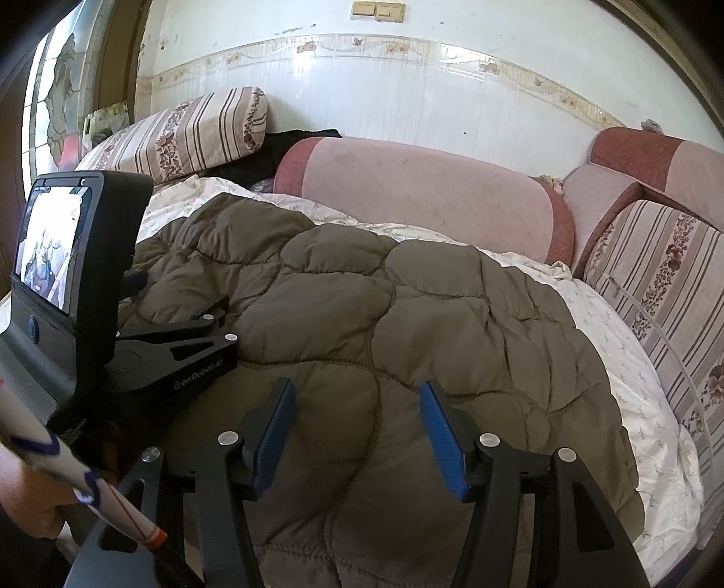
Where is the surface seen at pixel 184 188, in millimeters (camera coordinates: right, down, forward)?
(-464, -340, 588)

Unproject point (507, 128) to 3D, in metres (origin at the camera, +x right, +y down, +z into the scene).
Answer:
(0.470, -0.585, 0.634)

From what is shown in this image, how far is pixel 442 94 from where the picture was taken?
2.043ft

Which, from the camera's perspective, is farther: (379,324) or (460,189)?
(460,189)

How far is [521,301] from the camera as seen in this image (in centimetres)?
22.7

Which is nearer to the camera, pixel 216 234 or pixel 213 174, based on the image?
pixel 216 234

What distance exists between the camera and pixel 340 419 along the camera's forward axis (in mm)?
114

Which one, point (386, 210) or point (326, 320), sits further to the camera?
point (386, 210)

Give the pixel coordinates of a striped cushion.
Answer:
(656, 294)

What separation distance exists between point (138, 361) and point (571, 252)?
82.2 cm

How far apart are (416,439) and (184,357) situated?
12.0cm

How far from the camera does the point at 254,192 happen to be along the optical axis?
0.66 m

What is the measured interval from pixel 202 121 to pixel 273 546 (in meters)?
0.82

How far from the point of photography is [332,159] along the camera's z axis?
579 mm

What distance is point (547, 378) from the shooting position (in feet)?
0.52

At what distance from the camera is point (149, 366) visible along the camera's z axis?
3.74 inches

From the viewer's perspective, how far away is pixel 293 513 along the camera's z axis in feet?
0.28

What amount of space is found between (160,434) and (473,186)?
67.7 cm
